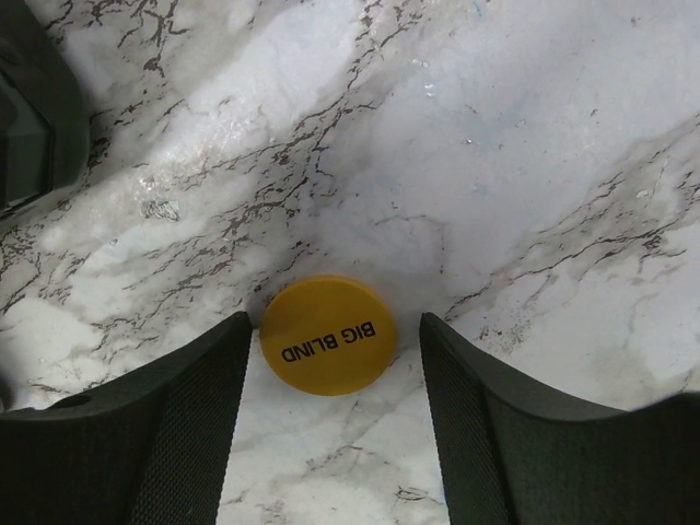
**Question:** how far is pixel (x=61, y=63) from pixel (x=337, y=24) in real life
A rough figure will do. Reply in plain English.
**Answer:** Just about 73 mm.

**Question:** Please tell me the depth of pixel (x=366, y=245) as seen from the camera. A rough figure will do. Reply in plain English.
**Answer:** About 141 mm from the camera.

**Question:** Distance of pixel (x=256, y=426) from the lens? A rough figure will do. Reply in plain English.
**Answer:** About 171 mm from the camera.

